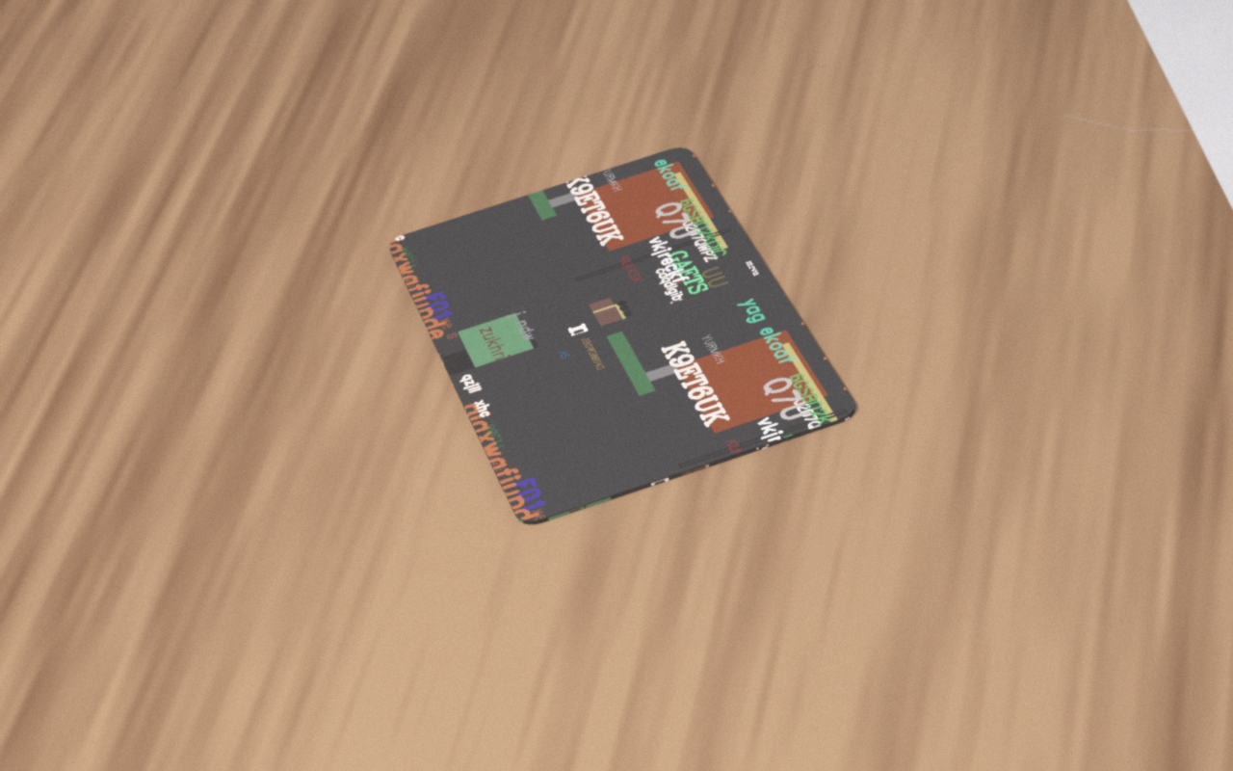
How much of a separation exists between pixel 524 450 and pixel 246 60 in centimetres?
14.4

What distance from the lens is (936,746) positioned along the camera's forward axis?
0.452m

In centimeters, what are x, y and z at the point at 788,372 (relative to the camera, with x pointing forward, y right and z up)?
(52.3, 2.6, 0.2)

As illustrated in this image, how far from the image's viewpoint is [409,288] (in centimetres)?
56.1

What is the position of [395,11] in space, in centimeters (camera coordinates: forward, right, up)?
(63.8, -4.1, 7.0)

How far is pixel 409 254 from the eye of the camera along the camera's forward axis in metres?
0.569

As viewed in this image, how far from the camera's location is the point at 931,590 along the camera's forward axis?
47.8 cm

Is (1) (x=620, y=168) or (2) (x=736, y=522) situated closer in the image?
(2) (x=736, y=522)

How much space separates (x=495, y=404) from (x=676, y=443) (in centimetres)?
3.3

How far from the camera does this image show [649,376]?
0.529 metres

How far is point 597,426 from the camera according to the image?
521 mm

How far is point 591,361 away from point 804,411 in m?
0.039

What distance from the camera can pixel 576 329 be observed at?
54.3cm

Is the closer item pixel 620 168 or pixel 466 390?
pixel 466 390

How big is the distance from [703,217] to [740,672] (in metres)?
0.113

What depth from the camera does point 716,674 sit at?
1.547 ft
